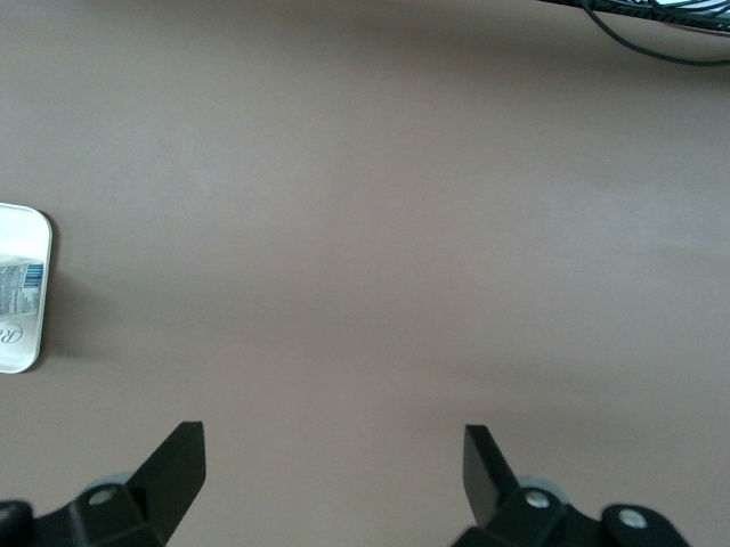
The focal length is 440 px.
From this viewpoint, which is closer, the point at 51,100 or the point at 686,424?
the point at 51,100

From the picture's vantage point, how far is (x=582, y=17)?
56.8 cm

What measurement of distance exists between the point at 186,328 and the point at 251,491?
24.3 centimetres

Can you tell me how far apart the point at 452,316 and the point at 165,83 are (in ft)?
1.584

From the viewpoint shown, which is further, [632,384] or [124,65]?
[632,384]

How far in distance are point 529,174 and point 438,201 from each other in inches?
4.95

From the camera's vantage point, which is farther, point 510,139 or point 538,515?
point 510,139

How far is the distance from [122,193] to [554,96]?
0.582m

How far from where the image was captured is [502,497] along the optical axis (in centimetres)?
11.2

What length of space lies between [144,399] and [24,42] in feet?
1.598

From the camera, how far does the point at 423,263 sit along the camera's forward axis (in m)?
0.588

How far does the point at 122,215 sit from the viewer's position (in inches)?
22.77

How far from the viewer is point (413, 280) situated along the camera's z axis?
0.590m

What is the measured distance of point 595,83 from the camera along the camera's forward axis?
0.574m

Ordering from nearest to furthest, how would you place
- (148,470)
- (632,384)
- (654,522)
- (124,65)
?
(654,522) < (148,470) < (124,65) < (632,384)

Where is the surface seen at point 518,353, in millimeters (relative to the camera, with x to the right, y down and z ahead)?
(204, 107, 598)

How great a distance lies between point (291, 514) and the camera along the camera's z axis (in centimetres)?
61.1

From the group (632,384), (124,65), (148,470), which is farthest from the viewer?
(632,384)

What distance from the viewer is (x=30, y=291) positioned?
56.2 centimetres

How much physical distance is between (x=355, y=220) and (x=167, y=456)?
0.476m

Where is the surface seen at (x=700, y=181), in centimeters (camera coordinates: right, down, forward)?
(44.5, -12.5, 58.5)

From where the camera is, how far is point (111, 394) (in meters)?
0.596

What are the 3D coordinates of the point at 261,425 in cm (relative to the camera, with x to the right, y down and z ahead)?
(-14.5, 20.6, 60.1)
